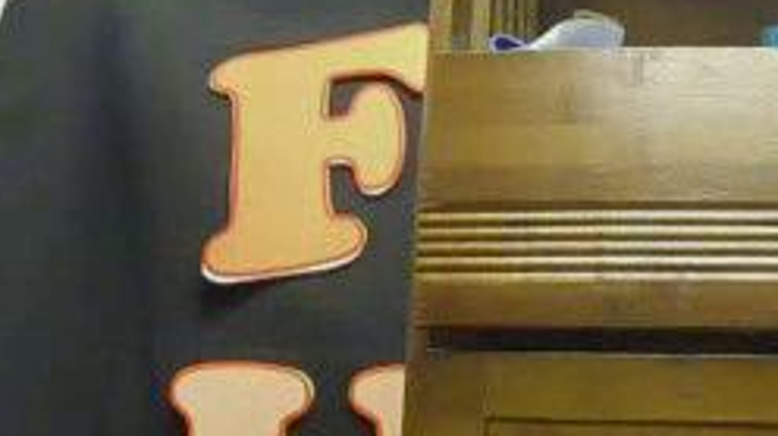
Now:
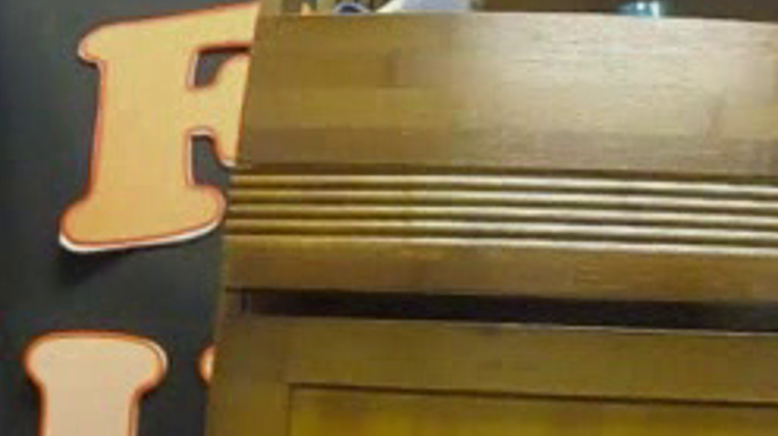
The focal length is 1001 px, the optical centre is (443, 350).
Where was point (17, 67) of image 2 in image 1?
[146, 99]
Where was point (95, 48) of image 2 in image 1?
[226, 79]
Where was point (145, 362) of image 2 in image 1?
[293, 391]
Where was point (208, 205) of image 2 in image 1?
[353, 235]
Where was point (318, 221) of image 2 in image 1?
[509, 257]
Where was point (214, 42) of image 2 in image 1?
[348, 71]
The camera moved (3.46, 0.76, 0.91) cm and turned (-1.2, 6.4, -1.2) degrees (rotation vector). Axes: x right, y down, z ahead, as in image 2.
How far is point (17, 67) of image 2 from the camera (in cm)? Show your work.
Match in image 1: (146, 99)
Lens distortion: too large to triangulate
Estimated depth ≈ 104.3 cm
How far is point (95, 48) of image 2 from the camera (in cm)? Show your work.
Match in image 1: (226, 79)
Lens distortion: too large to triangulate
Estimated depth ≈ 102.2 cm
